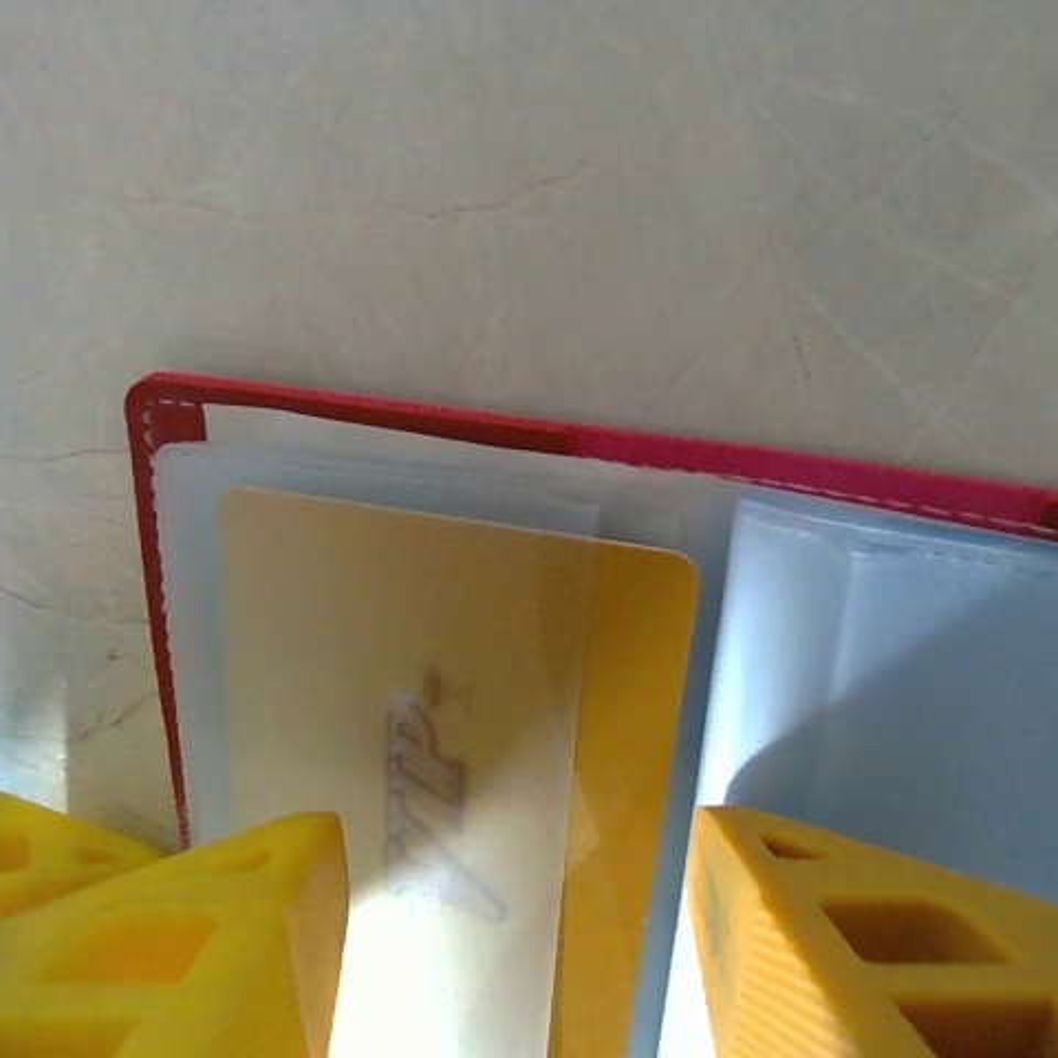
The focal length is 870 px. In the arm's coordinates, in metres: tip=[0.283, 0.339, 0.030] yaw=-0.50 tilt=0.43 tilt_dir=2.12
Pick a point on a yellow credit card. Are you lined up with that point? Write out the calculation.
Yellow credit card: at (633, 728)
Spot straight below the gripper: (539, 820)
Offset right in the picture ≈ 0.010 m
Offset up in the picture ≈ 0.012 m
Picture right, in the arm's axes = (cos(yaw), sin(yaw)) = (cos(-0.50), sin(-0.50)) = (0.878, -0.479)
Picture up, in the arm's axes = (-sin(yaw), cos(yaw)) = (0.479, 0.878)
Move = offset right × picture right + offset up × picture up = 0.010 × (0.878, -0.479) + 0.012 × (0.479, 0.878) = (0.015, 0.006) m
Goal = tip + move = (0.283, 0.339) + (0.015, 0.006) = (0.298, 0.345) m
Distance to move = √(0.015² + 0.006²) = 0.016 m
Lined up (within 0.02 m)? 0.016 < 0.02, so yes
